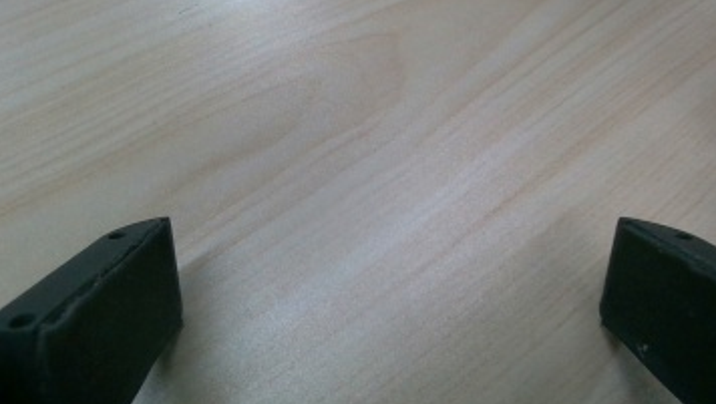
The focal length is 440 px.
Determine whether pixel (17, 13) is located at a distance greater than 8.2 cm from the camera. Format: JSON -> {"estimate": true}
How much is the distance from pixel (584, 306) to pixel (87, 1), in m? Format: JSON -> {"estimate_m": 0.183}
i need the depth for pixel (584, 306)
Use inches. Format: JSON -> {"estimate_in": 4.2}
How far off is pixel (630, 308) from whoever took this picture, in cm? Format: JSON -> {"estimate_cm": 8.2}
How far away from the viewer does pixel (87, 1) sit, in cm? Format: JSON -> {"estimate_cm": 15.0}
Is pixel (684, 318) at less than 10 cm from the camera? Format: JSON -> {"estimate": true}
